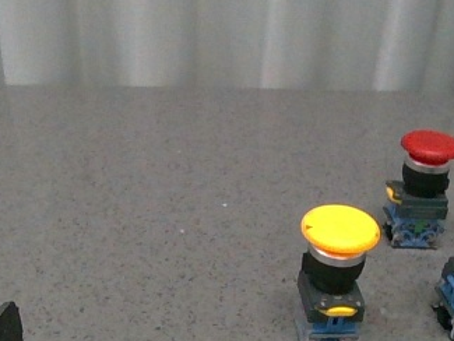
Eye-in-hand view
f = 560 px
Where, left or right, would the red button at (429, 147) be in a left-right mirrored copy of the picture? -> left
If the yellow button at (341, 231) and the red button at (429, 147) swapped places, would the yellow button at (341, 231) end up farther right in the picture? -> yes
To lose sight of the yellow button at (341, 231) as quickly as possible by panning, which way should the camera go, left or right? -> left
